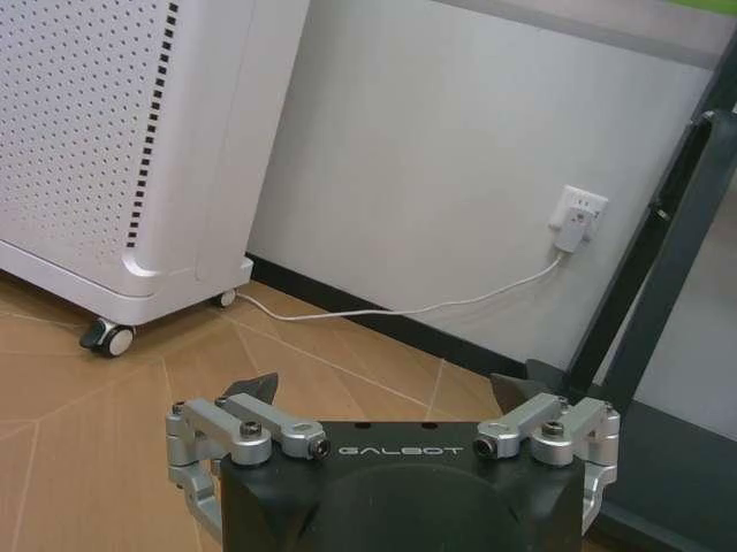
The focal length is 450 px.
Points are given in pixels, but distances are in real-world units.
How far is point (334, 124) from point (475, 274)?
1.460 feet

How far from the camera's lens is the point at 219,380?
26.50 inches

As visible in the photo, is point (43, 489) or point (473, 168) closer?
point (43, 489)

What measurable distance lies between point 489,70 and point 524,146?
16.3 centimetres

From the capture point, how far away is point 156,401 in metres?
0.584

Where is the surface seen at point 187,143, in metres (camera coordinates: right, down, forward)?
(-0.227, -0.178, 0.579)

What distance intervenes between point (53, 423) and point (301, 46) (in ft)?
2.756

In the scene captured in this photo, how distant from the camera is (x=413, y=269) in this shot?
39.17 inches

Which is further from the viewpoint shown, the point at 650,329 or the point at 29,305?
the point at 29,305

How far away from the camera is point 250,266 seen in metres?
0.907

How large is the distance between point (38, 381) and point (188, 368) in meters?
0.187

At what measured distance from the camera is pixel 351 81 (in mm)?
952

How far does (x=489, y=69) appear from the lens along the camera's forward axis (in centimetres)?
87.5

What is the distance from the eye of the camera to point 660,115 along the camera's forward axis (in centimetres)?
81.2

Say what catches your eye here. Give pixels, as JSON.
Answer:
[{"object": "white cable", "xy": [389, 313]}]

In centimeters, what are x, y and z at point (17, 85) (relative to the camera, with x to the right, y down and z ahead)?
(-45.2, -25.6, 58.5)

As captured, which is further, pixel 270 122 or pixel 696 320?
pixel 696 320

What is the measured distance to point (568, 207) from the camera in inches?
34.49
